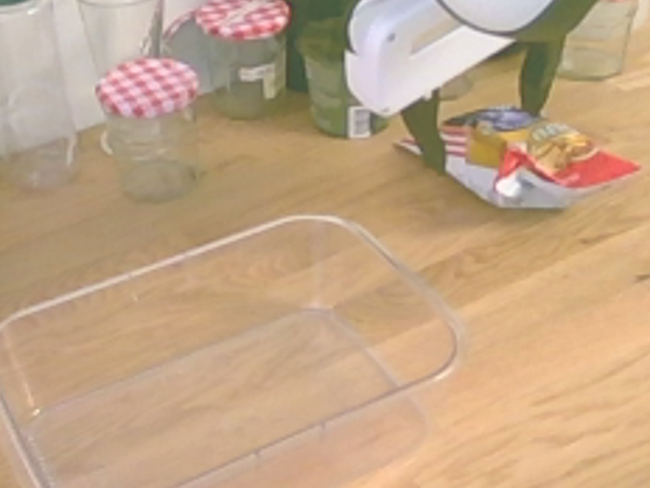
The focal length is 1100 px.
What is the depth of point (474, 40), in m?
0.696
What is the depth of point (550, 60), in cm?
76.5
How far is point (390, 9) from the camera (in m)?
0.651
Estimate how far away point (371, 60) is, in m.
0.663
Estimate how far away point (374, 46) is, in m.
0.655
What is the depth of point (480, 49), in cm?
70.4
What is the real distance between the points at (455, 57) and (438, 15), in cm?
4.2
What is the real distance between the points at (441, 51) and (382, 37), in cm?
5.4
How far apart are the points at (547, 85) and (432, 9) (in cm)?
16.6
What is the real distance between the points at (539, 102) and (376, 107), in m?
0.167
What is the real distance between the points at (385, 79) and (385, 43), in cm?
2.8
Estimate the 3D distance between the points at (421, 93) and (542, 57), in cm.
11.1
